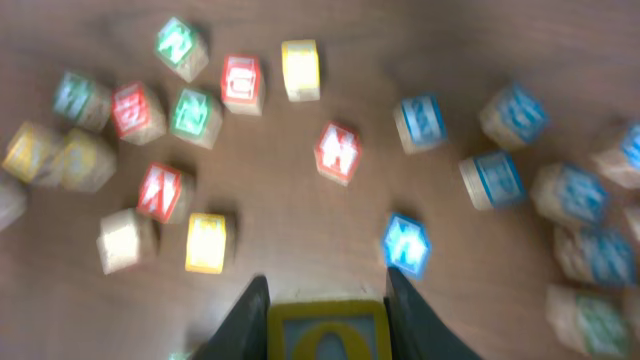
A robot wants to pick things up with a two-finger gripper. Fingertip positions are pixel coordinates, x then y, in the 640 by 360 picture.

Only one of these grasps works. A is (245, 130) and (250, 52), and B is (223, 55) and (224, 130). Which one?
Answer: A

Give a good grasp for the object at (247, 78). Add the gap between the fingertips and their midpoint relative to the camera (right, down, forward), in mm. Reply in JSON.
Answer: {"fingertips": [[219, 88], [276, 92]], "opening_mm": 53, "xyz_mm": [-63, -80, 295]}

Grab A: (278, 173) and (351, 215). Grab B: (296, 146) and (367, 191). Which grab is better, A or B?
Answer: B

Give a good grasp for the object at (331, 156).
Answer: [[309, 143], [366, 171]]

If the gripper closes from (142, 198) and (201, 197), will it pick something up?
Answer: Yes

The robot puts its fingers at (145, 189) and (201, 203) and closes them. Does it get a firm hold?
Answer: Yes

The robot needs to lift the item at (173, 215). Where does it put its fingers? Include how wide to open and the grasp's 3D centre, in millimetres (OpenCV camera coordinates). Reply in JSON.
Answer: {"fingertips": [[163, 228], [187, 162]], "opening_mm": 61, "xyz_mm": [-124, 15, 284]}

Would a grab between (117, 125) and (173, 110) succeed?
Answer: Yes

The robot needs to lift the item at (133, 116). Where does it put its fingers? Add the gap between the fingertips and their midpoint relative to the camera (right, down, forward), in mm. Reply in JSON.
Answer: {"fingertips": [[115, 130], [174, 105]], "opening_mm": 58, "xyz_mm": [-157, -55, 294]}

